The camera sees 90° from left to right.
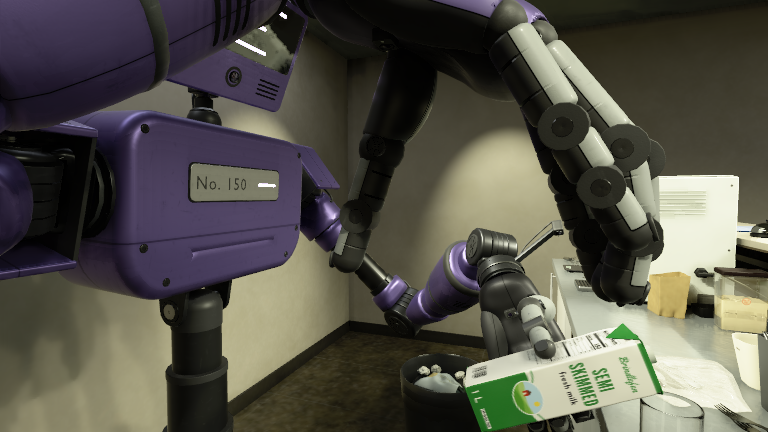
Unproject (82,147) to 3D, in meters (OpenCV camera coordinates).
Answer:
(-0.437, -0.099, 0.564)

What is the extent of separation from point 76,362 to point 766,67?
4128 mm

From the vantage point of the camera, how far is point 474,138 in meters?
3.23

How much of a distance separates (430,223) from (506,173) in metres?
0.76

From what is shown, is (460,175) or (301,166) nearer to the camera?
(301,166)

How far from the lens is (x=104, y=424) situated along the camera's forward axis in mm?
1592

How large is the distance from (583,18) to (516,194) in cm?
133.5

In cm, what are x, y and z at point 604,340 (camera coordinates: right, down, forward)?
(28.0, 15.8, 49.4)

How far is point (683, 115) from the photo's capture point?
2.72m

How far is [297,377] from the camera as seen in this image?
2.76 m

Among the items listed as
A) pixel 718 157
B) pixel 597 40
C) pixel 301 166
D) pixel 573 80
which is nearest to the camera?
pixel 573 80

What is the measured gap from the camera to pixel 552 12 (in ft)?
8.79

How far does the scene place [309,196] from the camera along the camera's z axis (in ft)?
3.71

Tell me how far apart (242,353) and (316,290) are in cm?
88.9

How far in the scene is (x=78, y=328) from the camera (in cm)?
149.4

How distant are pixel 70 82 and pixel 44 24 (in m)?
0.03

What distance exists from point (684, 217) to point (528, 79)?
1.52 m

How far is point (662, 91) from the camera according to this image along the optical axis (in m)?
2.75

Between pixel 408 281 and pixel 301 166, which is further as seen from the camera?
pixel 408 281

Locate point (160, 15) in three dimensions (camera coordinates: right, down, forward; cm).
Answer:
(-11.3, -10.1, 19.7)

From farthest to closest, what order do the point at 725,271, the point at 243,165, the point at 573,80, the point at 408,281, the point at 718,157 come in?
the point at 408,281 → the point at 718,157 → the point at 725,271 → the point at 243,165 → the point at 573,80

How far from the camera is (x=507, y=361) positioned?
539 millimetres

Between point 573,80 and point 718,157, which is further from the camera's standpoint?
point 718,157
